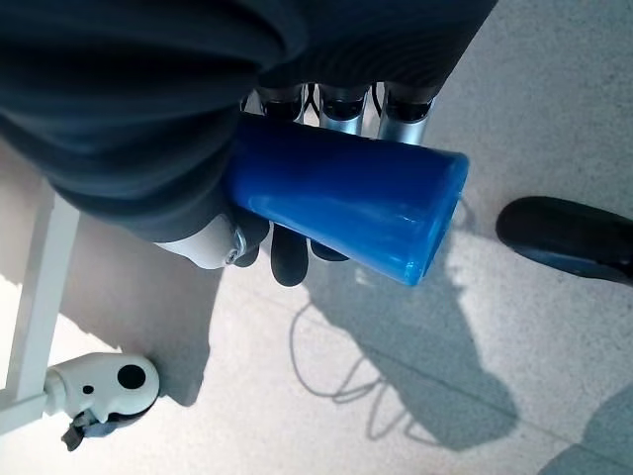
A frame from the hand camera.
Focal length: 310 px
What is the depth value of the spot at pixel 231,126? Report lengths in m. ~0.061 m.
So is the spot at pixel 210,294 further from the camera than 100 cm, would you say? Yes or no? No.
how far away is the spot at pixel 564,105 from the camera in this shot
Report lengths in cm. ~32.6 cm.
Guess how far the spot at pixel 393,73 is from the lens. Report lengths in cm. ~7.7 cm.
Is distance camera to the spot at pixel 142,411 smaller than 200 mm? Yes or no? No.
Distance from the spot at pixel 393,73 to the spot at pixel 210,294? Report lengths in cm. ~43.9 cm.
